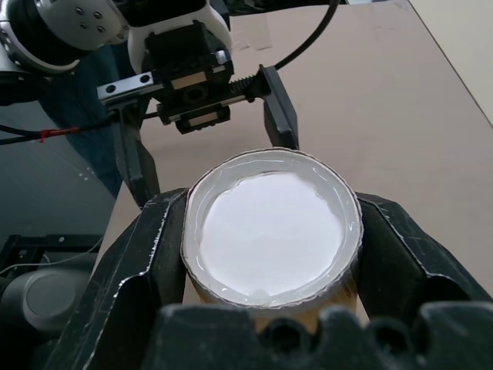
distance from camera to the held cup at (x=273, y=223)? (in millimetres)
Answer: About 89 millimetres.
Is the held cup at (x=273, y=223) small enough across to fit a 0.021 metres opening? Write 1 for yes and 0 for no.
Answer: 0
